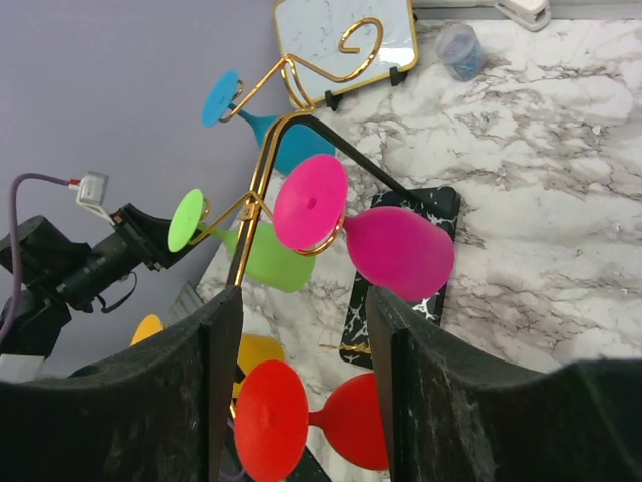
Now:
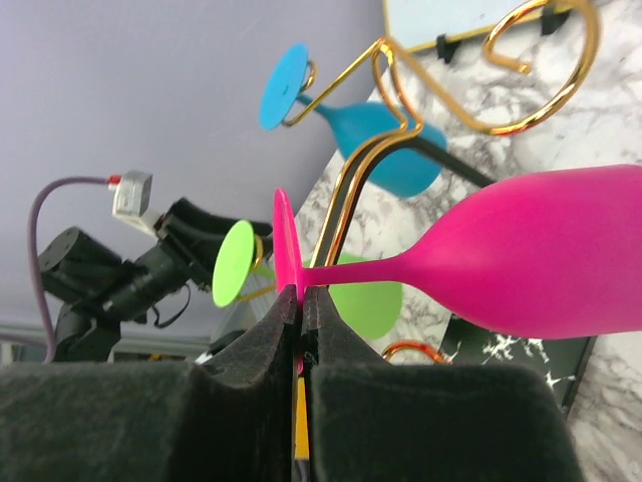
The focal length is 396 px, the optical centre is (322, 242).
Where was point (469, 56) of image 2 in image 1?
[349, 105]
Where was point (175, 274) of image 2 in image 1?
[127, 257]
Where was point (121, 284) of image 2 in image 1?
[76, 267]
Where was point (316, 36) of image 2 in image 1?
hidden
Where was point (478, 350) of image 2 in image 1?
hidden
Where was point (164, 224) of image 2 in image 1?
[117, 214]
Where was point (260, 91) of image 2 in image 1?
[187, 135]
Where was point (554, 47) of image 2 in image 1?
[401, 94]
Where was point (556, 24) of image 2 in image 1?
[400, 79]
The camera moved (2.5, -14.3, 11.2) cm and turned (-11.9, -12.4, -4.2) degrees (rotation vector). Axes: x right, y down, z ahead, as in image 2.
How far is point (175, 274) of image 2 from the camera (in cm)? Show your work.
In image 1: (127, 257)
Lens distortion: small
Corrected for the turn = (127, 257) rotated by (11.9, 12.4, 4.2) degrees = (225, 165)
Parallax in y = 165 − 274 = -109 px
Pixels from centre = 165 − 242 = -77 px
Depth = (focal length × move down − pixels from centre × move ahead) ÷ parallax = (396 × (-14.3) − (-77) × 11.2) ÷ (-109) = (-5662.8 − (-862.4)) ÷ (-109) = -4800.4 ÷ (-109) = 44.0 cm
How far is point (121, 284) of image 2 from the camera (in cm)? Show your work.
In image 1: (76, 267)
Lens distortion: small
Corrected for the turn = (76, 267) rotated by (11.9, 12.4, 4.2) degrees = (182, 172)
Parallax in y = 172 − 284 = -112 px
Pixels from centre = 172 − 242 = -70 px
Depth = (focal length × move down − pixels from centre × move ahead) ÷ parallax = (396 × (-14.3) − (-70) × 11.2) ÷ (-112) = (-5662.8 − (-784)) ÷ (-112) = -4878.8 ÷ (-112) = 43.6 cm
